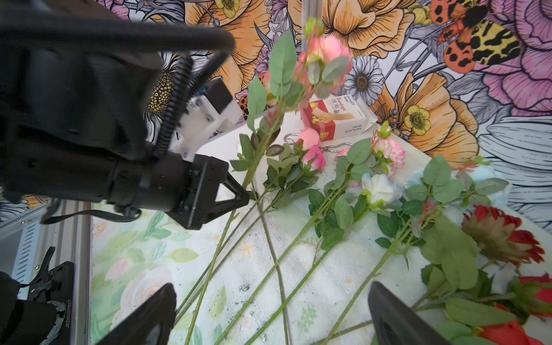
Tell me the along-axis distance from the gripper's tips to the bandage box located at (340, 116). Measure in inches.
16.5in
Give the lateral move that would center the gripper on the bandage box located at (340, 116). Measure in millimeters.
right 163mm
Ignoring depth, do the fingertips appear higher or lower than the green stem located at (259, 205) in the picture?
lower
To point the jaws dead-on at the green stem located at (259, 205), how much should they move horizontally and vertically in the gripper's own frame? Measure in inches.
left 1.0in / down 5.3in
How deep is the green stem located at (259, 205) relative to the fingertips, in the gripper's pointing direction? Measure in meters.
0.274m
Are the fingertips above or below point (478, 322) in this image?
above
